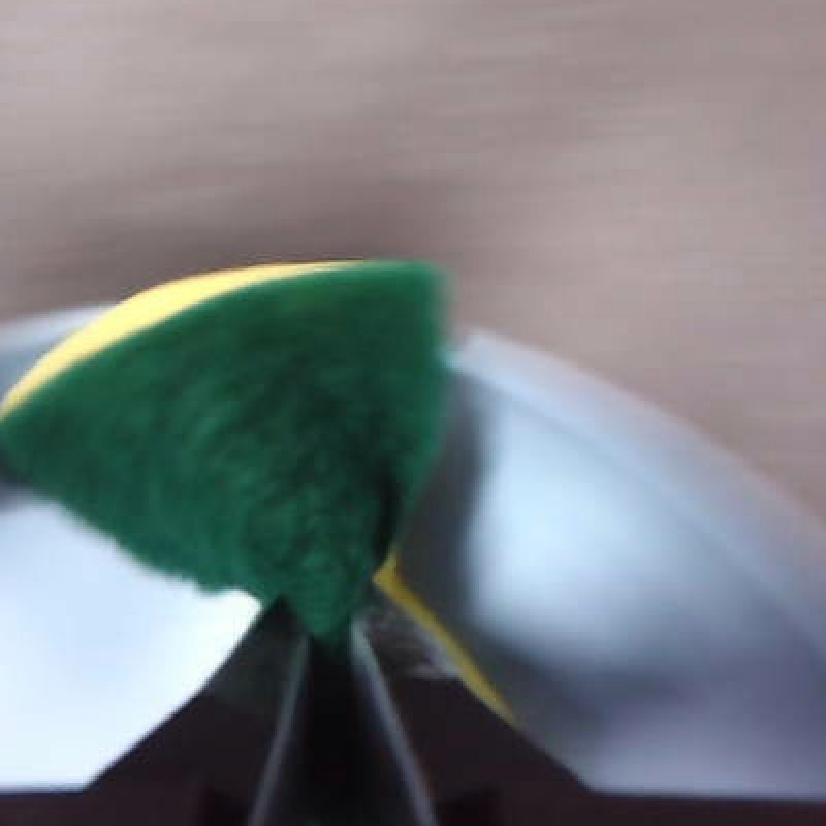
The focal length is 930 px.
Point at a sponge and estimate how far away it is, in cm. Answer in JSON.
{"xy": [238, 422], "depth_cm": 13.4}
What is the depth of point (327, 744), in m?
0.120
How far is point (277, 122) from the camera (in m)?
0.348
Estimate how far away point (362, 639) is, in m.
0.112
